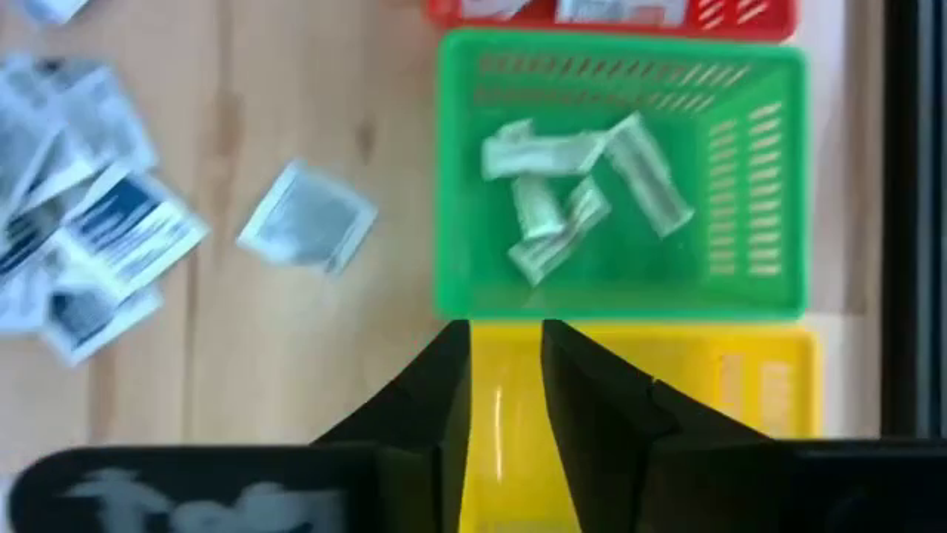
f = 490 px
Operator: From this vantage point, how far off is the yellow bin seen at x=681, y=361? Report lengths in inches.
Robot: Roughly 9.6 in.
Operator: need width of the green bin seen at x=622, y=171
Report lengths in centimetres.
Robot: It measures about 15.0 cm.
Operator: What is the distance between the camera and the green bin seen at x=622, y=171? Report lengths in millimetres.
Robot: Roughly 245 mm.
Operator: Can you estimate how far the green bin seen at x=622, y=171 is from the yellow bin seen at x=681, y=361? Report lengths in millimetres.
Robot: Somewhere around 102 mm.
